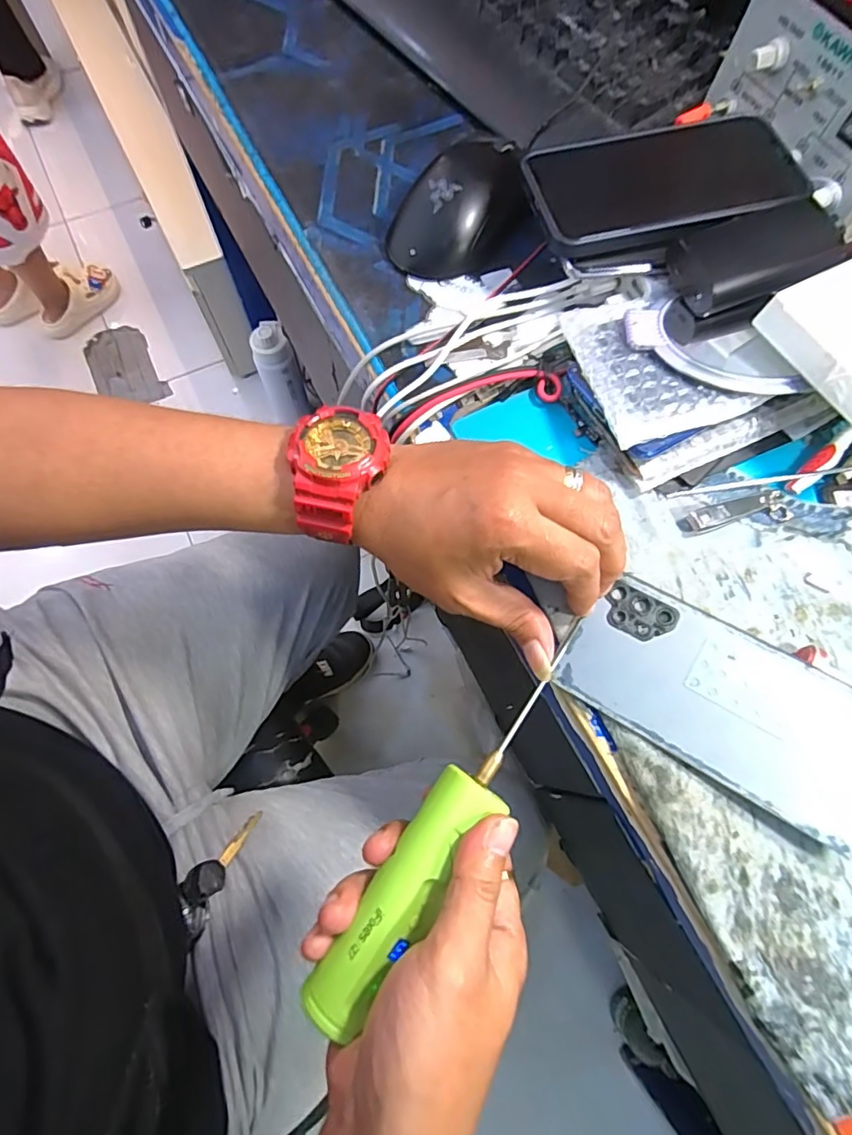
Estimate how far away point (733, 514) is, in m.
0.296
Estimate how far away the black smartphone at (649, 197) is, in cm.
32.3
